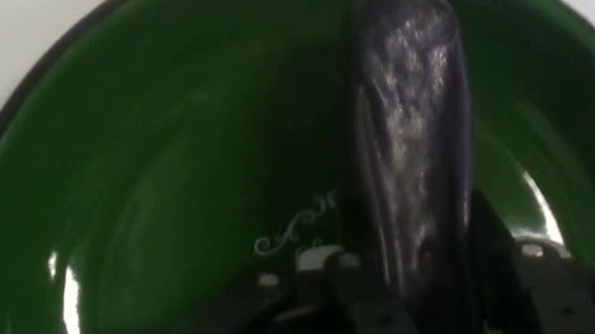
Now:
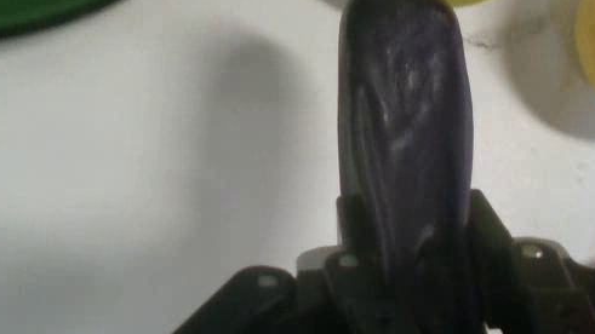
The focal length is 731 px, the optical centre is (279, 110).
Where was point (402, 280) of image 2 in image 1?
moved
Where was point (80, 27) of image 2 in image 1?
out of view
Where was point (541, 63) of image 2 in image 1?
out of view
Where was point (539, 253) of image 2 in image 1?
on the gripper
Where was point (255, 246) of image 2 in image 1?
out of view
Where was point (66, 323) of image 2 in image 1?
out of view
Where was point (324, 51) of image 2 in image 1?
out of view
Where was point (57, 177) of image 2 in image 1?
out of view
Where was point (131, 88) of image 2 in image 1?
out of view
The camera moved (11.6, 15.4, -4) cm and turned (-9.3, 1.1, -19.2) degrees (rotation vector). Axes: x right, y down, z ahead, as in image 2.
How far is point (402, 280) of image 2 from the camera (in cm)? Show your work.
In image 1: it moved, so can't triangulate
Estimated depth ≈ 15.4 cm
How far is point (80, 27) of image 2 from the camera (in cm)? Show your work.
In image 1: out of view, so can't triangulate
Estimated depth ≈ 27.3 cm
